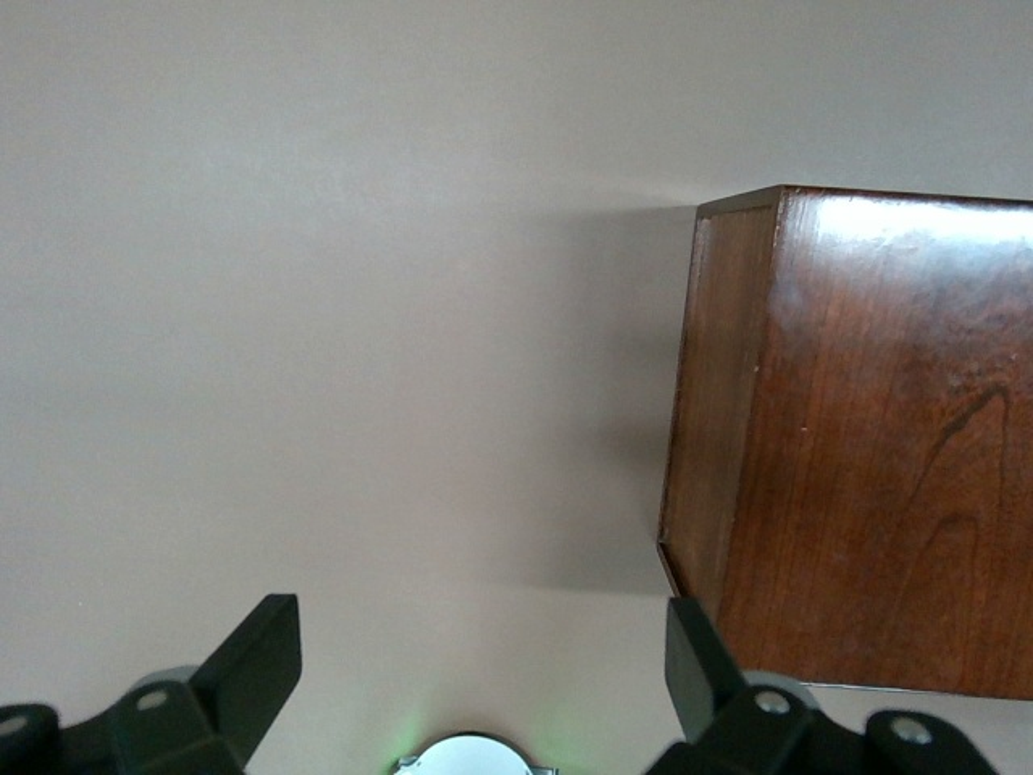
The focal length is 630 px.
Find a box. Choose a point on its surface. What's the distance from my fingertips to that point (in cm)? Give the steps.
Where the fingertips would meet: pixel (482, 631), depth ≈ 16.4 cm
Box: pixel (872, 438), depth ≈ 40.9 cm
Forward = object depth - fingertip depth = 40.9 - 16.4 = 24.5 cm
Right of the fingertips ≈ 24.1 cm
Down from the fingertips ≈ -3.3 cm
Distance = sqrt(forward^2 + right^2 + down^2) = sqrt(24.5^2 + 24.1^2 + (-3.3)^2) = 34.5 cm
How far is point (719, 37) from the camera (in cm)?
54.7
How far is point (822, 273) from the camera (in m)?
0.386
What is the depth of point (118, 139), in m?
0.580
